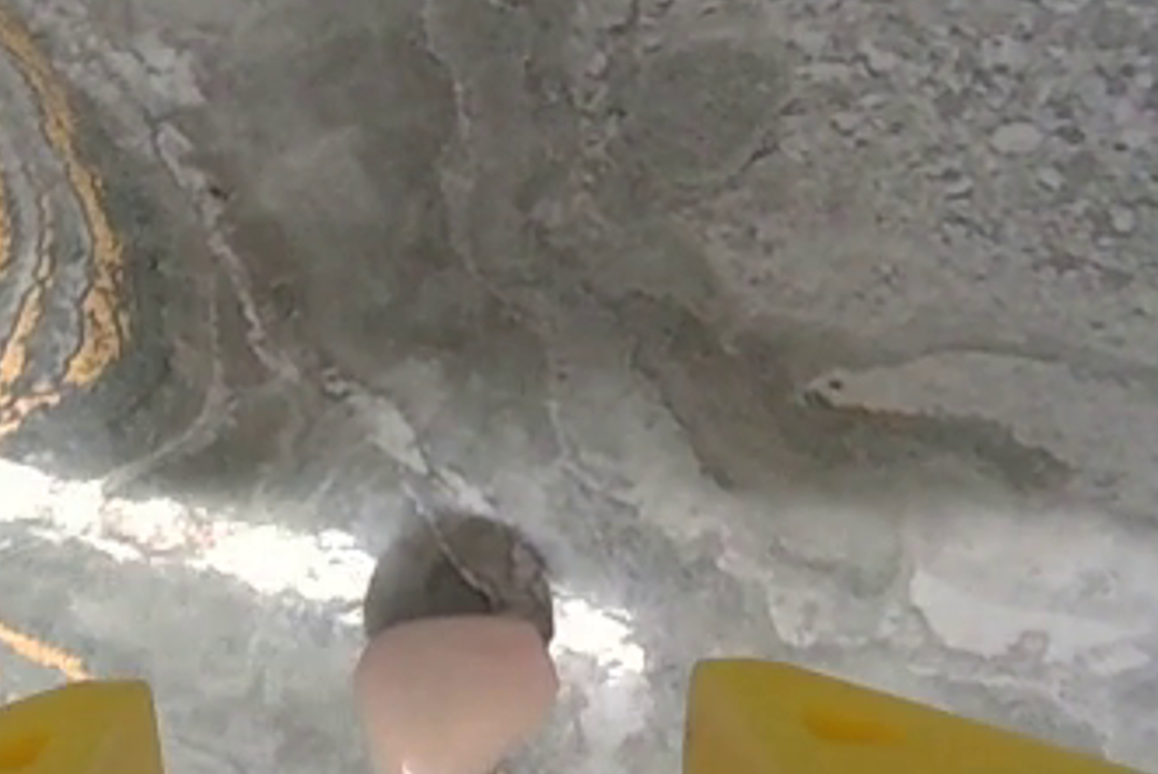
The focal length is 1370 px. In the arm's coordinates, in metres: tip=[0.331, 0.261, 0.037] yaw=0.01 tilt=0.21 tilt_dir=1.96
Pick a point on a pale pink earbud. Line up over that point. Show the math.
Pale pink earbud: pixel (453, 688)
Going straight down, the gripper lands at: (440, 572)
Gap right in the picture ≈ 0.001 m
Gap up in the picture ≈ -0.006 m
Picture right, in the arm's axes = (cos(yaw), sin(yaw)) = (cos(0.01), sin(0.01)) = (1.000, 0.010)
Picture up, in the arm's axes = (-sin(yaw), cos(yaw)) = (-0.010, 1.000)
Move = gap right · picture right + gap up · picture up = 0.001 · (1.000, 0.010) + (-0.006) · (-0.010, 1.000) = (0.001, -0.006) m
Target = tip + move = (0.331, 0.261) + (0.001, -0.006) = (0.332, 0.255) m
Length of the move = √(0.001² + (-0.006)²) = 0.006 m
Lined up already (within 0.02 m)? 0.006 < 0.02, so yes
